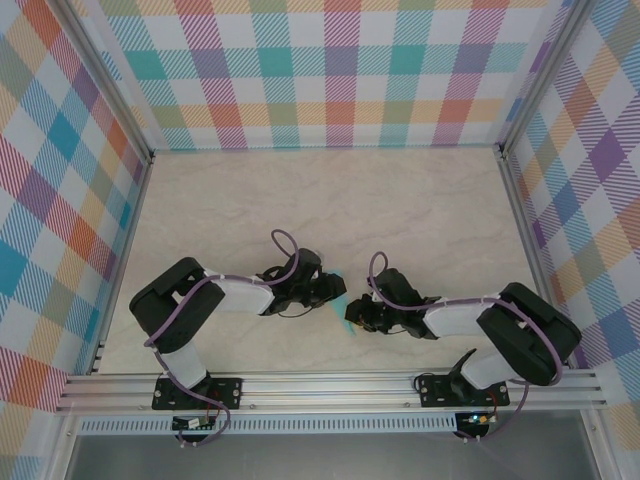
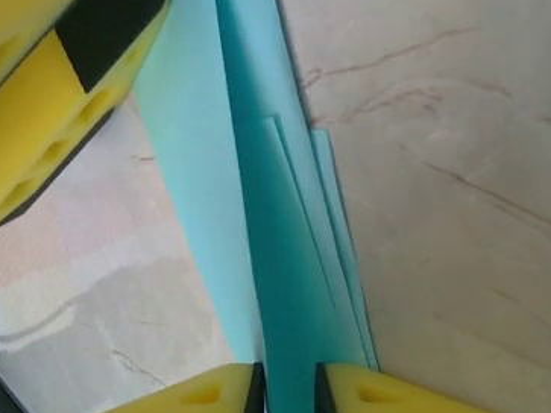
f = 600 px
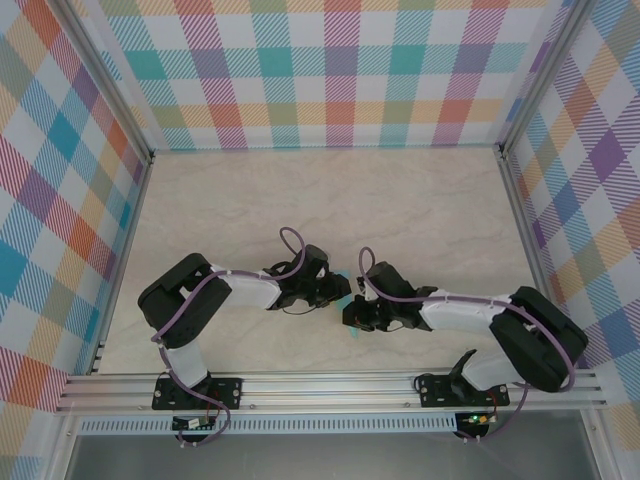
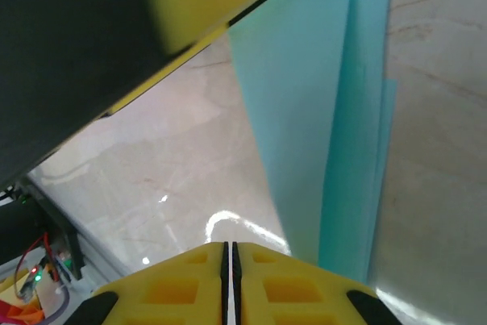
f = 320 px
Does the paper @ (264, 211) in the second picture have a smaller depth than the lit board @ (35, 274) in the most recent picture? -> yes
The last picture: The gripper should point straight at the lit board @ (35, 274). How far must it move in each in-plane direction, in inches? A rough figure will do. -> 9 left and 10 down
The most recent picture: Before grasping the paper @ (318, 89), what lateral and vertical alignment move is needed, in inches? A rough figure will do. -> 1 right and 2 up
